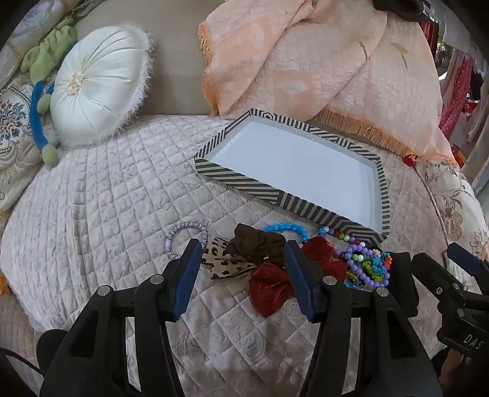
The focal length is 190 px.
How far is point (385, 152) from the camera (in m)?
0.441
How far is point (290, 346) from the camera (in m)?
0.154
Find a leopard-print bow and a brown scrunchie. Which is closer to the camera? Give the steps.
Leopard-print bow: pixel (224, 260), depth ≈ 20.2 cm
Brown scrunchie: pixel (256, 241), depth ≈ 17.1 cm
Comparison: 17.1 < 20.2
Closer to the camera: brown scrunchie
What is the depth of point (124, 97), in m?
0.337
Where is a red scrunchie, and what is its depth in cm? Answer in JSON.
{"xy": [272, 282], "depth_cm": 17.0}
